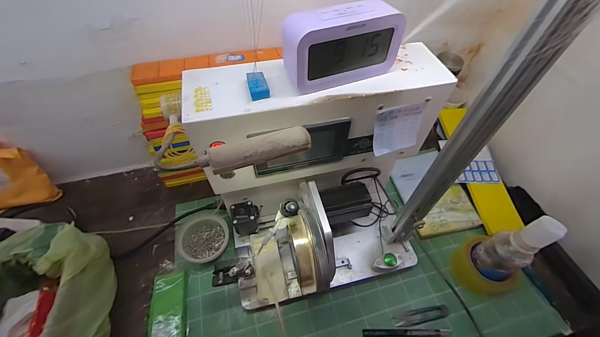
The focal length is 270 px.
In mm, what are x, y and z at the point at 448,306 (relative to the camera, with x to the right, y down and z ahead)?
(271, 252, 494)

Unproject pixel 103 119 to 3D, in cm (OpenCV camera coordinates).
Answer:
(-47.9, -12.0, 66.0)

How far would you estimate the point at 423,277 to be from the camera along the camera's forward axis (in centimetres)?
52.8

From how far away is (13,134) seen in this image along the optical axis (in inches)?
20.05

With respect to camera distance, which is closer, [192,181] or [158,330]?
[158,330]

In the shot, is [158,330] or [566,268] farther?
[566,268]

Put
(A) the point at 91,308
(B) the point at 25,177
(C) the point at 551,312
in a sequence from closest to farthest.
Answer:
(A) the point at 91,308, (C) the point at 551,312, (B) the point at 25,177

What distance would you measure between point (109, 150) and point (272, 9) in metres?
0.53

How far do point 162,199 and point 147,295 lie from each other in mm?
212

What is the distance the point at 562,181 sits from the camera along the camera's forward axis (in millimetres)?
556

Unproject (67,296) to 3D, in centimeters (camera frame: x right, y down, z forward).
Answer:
(-36.5, 20.1, 42.5)

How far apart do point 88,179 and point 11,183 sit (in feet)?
0.43

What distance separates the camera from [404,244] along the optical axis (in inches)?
21.65

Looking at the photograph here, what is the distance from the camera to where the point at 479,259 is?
49.1cm

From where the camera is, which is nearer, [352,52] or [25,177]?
[352,52]

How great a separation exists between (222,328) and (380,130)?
1.408 feet

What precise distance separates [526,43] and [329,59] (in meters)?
0.18

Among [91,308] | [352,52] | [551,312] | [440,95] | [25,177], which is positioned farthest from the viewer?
[25,177]

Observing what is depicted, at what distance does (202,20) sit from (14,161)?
1.476 feet

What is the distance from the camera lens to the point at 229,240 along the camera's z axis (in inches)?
21.53

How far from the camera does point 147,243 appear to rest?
55.9cm

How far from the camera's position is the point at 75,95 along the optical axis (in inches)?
22.43

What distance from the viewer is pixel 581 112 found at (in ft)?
1.64
